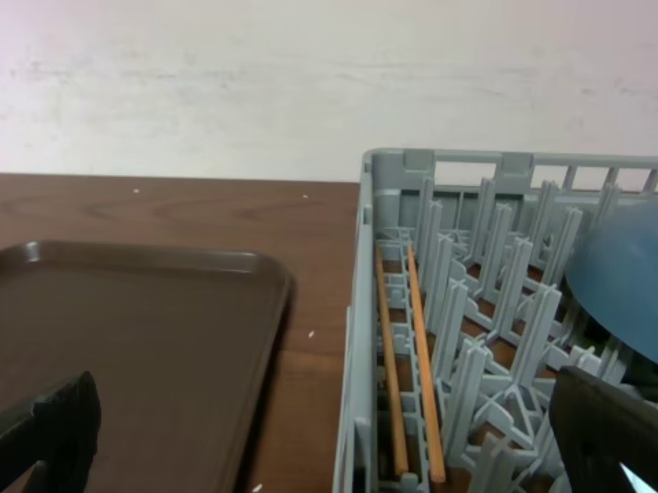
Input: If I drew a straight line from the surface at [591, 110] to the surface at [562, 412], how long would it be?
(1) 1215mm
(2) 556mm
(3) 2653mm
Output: 2
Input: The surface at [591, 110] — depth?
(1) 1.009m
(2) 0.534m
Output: 2
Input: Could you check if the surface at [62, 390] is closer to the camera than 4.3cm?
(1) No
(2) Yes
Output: 1
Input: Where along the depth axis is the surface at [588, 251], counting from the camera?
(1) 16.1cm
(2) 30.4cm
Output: 2
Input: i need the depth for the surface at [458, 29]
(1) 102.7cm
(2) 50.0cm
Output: 2
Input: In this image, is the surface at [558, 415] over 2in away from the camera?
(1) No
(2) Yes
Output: 2
